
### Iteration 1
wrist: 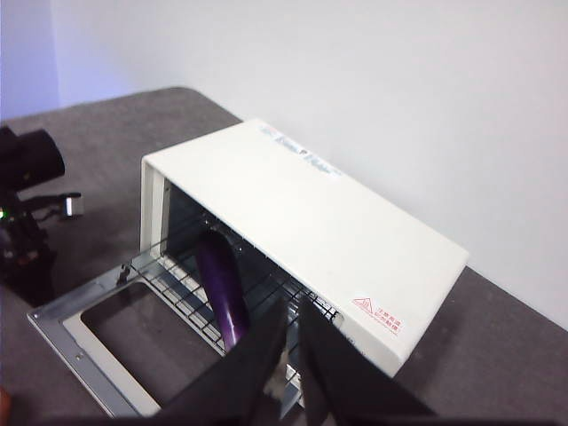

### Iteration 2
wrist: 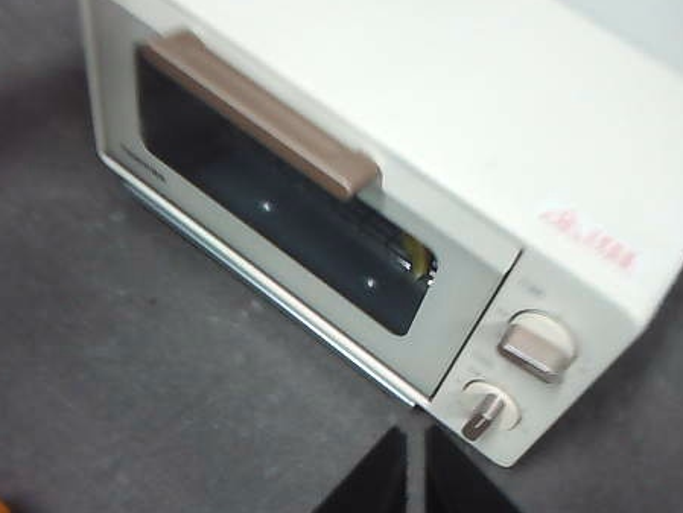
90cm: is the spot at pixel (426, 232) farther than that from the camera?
no
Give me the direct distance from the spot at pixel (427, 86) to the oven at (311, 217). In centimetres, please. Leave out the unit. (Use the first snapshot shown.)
39.5
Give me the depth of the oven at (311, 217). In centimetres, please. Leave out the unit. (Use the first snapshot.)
46.3
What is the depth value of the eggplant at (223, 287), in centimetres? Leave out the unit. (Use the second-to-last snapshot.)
47.0
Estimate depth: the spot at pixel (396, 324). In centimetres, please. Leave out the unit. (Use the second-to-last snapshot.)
37.5
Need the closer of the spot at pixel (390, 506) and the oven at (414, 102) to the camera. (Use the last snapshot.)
spot at pixel (390, 506)
